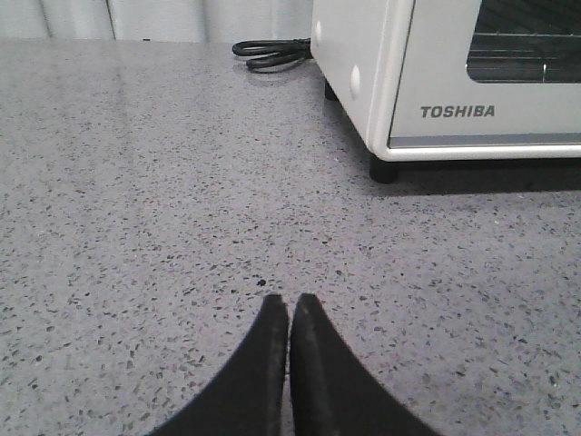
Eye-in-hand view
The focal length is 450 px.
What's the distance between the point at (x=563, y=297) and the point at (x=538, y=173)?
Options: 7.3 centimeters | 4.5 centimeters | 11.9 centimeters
11.9 centimeters
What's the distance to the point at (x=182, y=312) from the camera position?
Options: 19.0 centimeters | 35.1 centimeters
19.0 centimeters
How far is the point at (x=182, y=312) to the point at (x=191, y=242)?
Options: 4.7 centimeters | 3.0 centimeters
4.7 centimeters
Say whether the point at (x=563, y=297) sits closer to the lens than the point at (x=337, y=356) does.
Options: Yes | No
No
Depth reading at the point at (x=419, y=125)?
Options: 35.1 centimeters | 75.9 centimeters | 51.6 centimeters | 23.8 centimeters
23.8 centimeters
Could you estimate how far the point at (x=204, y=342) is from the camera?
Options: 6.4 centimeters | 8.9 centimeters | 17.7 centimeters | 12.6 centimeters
17.7 centimeters
